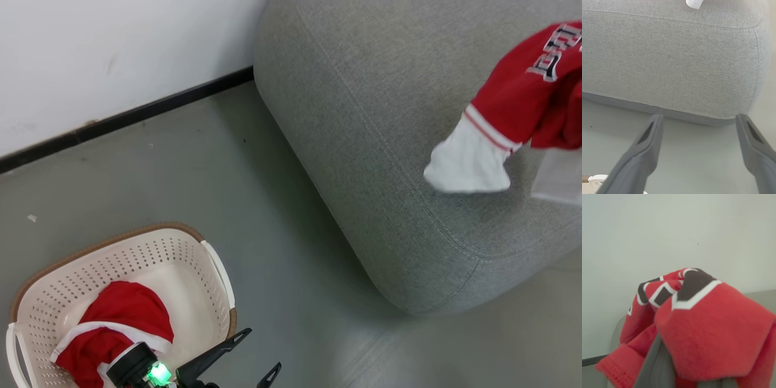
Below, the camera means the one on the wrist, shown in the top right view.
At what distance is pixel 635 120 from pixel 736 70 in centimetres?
37.7

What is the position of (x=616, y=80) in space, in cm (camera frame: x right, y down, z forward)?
(-14.8, -3.9, 45.4)

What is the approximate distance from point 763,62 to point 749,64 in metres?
0.041

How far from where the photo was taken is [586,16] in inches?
15.20

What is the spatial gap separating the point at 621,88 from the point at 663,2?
229 mm

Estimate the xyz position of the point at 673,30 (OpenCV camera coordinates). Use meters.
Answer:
(-0.011, -0.123, 0.339)

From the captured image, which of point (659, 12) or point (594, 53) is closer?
point (659, 12)

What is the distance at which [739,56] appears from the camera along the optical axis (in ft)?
1.074

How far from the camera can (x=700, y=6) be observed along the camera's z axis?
336 mm

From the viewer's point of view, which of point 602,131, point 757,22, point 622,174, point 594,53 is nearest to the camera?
point 622,174

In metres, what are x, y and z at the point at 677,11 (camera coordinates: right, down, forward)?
(-0.003, -0.160, 0.339)

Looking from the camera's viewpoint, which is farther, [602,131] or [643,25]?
[602,131]

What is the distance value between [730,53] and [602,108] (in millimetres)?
490

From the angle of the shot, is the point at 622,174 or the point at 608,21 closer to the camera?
the point at 622,174

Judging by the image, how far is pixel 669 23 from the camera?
339mm

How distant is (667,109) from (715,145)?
169 millimetres

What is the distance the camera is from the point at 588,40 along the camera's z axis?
1.332ft

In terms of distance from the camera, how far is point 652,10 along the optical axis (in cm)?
34.9

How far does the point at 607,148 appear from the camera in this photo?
1.761 ft

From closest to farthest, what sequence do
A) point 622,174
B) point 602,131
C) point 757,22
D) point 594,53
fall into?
point 622,174, point 757,22, point 594,53, point 602,131

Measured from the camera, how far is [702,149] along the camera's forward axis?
50.3 centimetres

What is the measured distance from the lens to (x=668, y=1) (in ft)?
1.150

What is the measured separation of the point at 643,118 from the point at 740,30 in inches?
16.05
